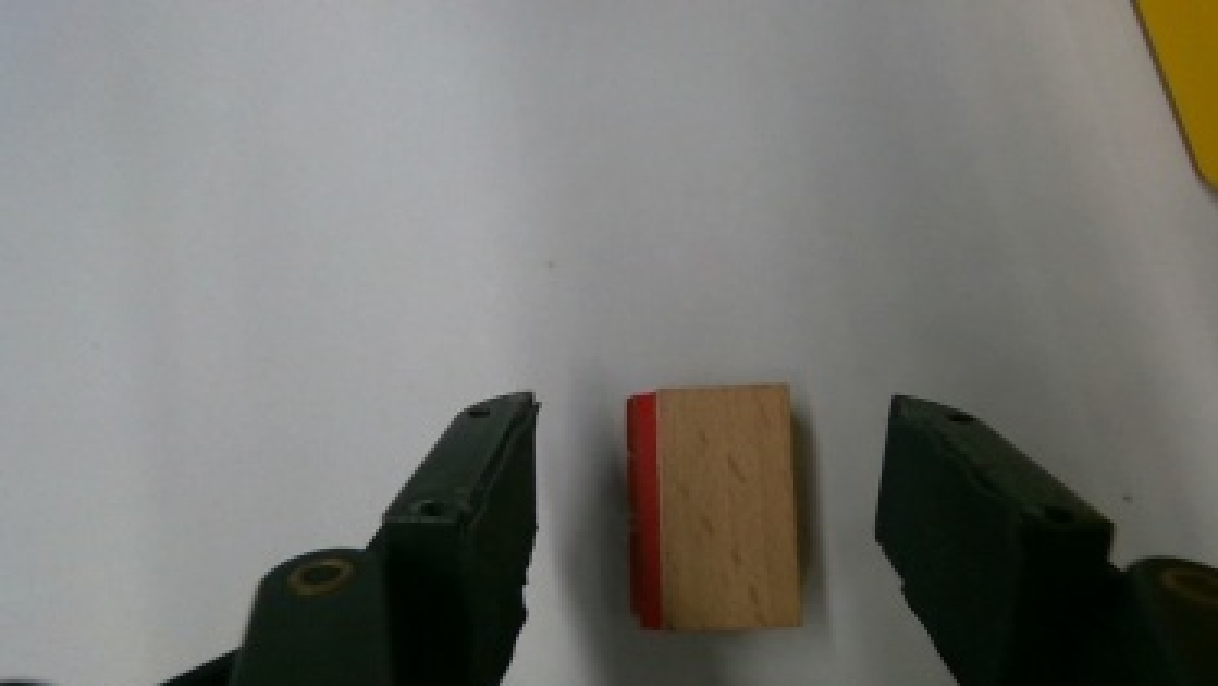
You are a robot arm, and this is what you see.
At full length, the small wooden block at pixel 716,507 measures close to 3.6 cm.
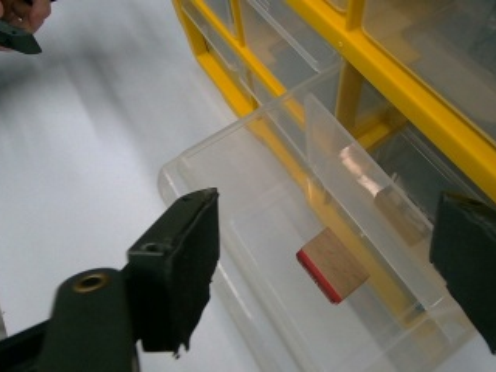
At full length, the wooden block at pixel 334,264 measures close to 3.4 cm.
